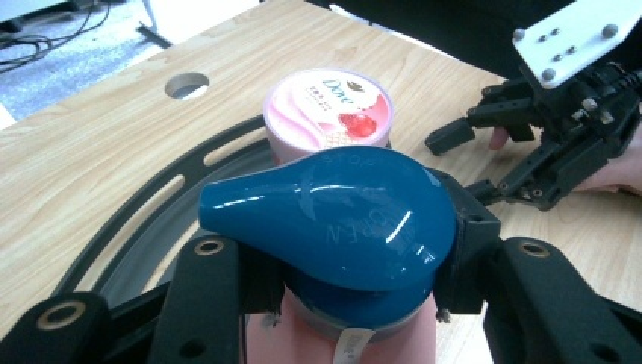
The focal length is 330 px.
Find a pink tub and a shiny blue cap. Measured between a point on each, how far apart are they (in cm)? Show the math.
Pink tub: at (327, 114), depth ≈ 23.7 cm
Shiny blue cap: at (333, 219), depth ≈ 6.8 cm
Gap in the image plane ≈ 5.7 cm
Depth gap = 23.7 - 6.8 = 16.9 cm
Total distance = √(gap in the image plane² + depth gap²) = √(5.7² + 16.9²) = 17.8 cm
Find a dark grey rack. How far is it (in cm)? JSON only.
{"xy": [144, 219], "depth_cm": 26.1}
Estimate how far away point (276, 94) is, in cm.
24.9
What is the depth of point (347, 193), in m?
0.070
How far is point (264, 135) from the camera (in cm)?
32.3
